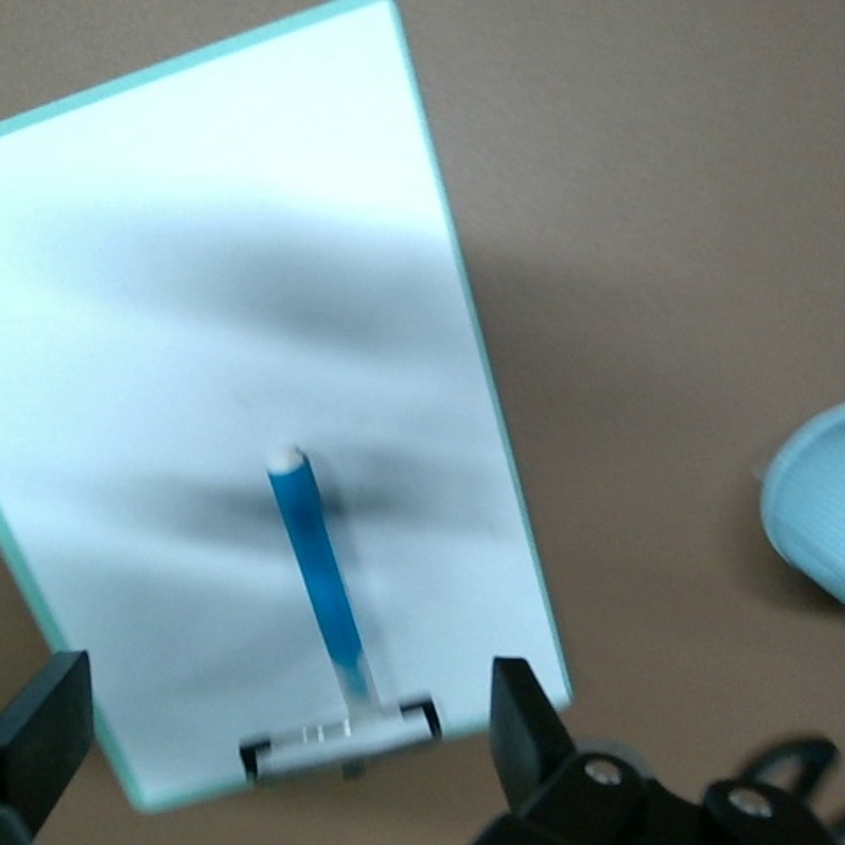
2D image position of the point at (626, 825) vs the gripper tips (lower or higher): Lower.
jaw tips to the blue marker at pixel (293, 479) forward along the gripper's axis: 11.6 cm.
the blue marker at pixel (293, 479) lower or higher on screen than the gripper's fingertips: Higher.
